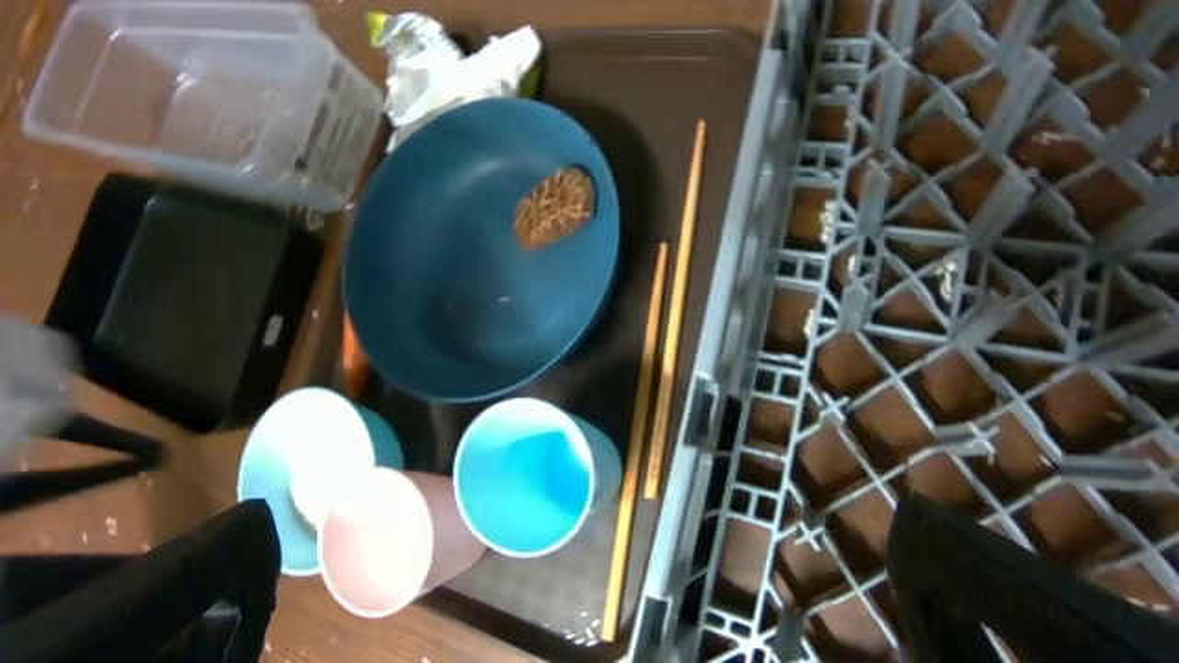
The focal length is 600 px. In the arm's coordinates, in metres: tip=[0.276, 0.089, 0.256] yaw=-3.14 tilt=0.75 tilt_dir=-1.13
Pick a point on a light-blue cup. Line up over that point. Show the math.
Light-blue cup: at (538, 463)
Going straight down, the gripper lands at: (756, 498)
Error right in the picture ≈ -0.121 m
Error up in the picture ≈ 0.017 m
Picture right, in the arm's axes = (cos(yaw), sin(yaw)) = (cos(-3.14), sin(-3.14)) = (-1.000, -0.002)
Picture up, in the arm's axes = (-sin(yaw), cos(yaw)) = (0.002, -1.000)
Move = error right × picture right + error up × picture up = -0.121 × (-1.000, -0.002) + 0.017 × (0.002, -1.000) = (0.121, -0.017) m
Goal = tip + move = (0.276, 0.089) + (0.121, -0.017) = (0.397, 0.072) m
Distance to move = √(0.121² + (-0.017)²) = 0.122 m
Already lined up (within 0.02 m)? 0.122 ≥ 0.02, so no
